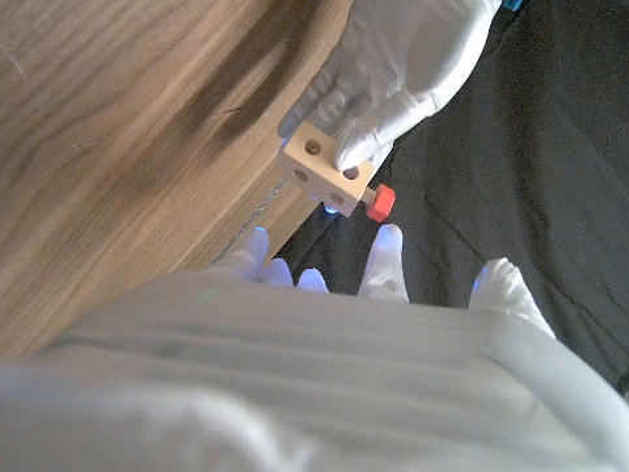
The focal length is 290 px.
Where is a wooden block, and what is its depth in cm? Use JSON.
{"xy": [308, 152], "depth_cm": 21.8}
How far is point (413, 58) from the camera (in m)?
0.199
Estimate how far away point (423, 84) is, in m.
0.194
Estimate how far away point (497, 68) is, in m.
0.741
